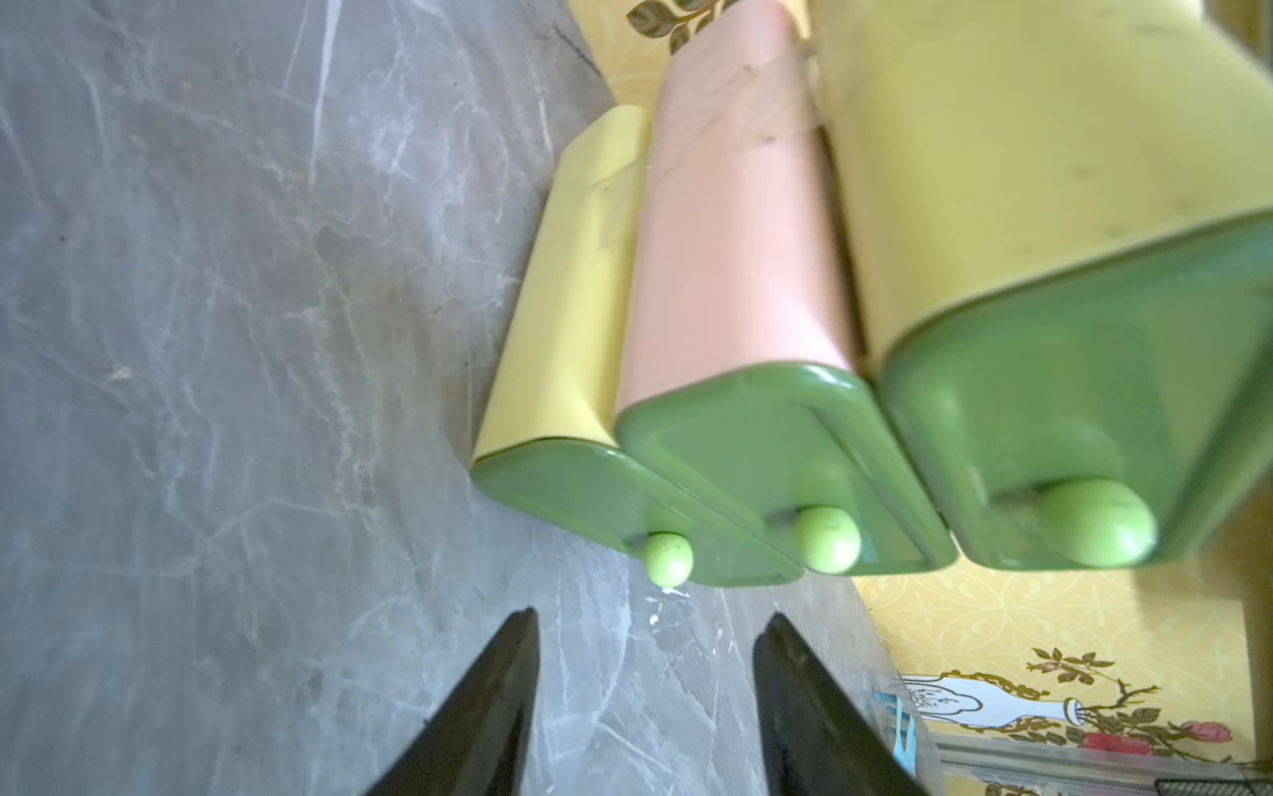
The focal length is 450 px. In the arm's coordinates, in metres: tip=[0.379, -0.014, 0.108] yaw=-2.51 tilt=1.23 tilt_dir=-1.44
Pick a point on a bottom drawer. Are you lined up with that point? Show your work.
Bottom drawer: at (585, 495)
Going straight down, the gripper lands at: (398, 643)
Offset right in the picture ≈ 0.035 m
Offset up in the picture ≈ 0.046 m
Picture right, in the arm's axes = (cos(yaw), sin(yaw)) = (cos(-2.51), sin(-2.51)) = (-0.807, -0.590)
Picture up, in the arm's axes = (-sin(yaw), cos(yaw)) = (0.590, -0.807)
Move = offset right × picture right + offset up × picture up = 0.035 × (-0.807, -0.590) + 0.046 × (0.590, -0.807) = (-0.001, -0.058) m
Target = tip + move = (0.379, -0.014) + (-0.001, -0.058) = (0.378, -0.072) m
Length of the move = √((-0.001)² + (-0.058)²) = 0.058 m
Lined up (within 0.02 m)? 0.058 ≥ 0.02, so no
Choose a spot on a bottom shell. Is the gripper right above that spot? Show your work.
Bottom shell: at (572, 310)
Going straight down, the gripper lands at: (398, 643)
Offset right in the picture ≈ 0.007 m
Offset up in the picture ≈ 0.104 m
Picture right, in the arm's axes = (cos(yaw), sin(yaw)) = (cos(-2.51), sin(-2.51)) = (-0.807, -0.590)
Picture up, in the arm's axes = (-sin(yaw), cos(yaw)) = (0.590, -0.807)
Move = offset right × picture right + offset up × picture up = 0.007 × (-0.807, -0.590) + 0.104 × (0.590, -0.807) = (0.056, -0.088) m
Target = tip + move = (0.379, -0.014) + (0.056, -0.088) = (0.435, -0.102) m
Length of the move = √(0.056² + (-0.088)²) = 0.104 m
Lined up (within 0.02 m)? 0.104 ≥ 0.02, so no
